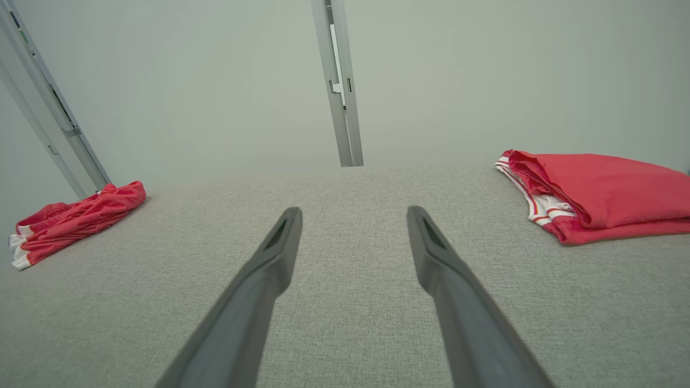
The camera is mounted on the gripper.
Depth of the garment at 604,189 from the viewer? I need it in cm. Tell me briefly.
Somewhere near 28.4 cm.
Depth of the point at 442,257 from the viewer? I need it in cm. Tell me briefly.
Somewhere near 8.1 cm.
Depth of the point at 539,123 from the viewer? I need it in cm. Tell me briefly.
Somewhere near 69.6 cm.
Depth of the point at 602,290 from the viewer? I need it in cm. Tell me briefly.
Somewhere near 21.1 cm.
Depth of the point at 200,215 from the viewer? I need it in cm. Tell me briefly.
Somewhere near 42.1 cm.
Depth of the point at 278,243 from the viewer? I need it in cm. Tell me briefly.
Somewhere near 8.7 cm.
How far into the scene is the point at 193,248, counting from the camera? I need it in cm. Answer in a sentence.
The point at 193,248 sits about 34.5 cm away.
